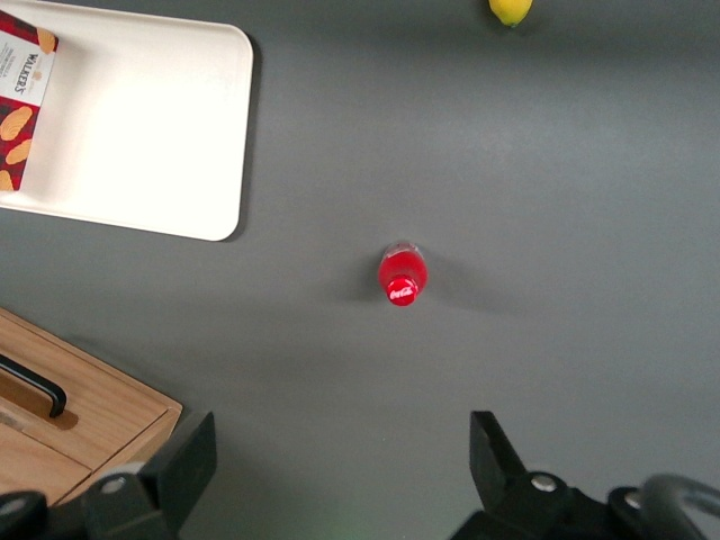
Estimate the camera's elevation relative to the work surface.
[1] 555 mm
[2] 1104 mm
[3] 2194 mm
1
